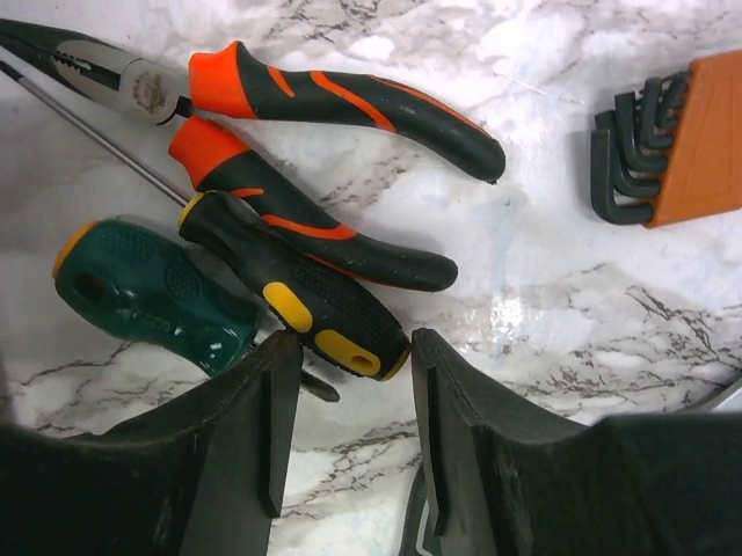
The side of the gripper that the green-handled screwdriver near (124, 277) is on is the left.
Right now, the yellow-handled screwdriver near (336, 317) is 0.017 m from the gripper tips.
